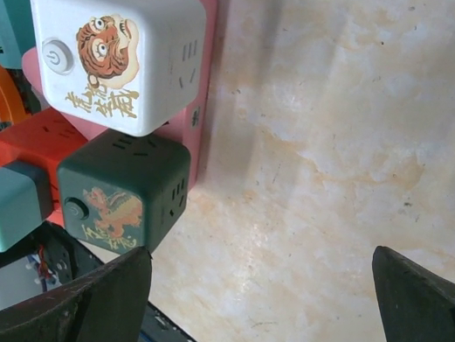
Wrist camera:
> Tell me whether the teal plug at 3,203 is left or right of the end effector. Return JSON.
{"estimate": "left"}
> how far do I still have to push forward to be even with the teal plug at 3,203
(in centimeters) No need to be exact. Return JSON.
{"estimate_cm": 6}
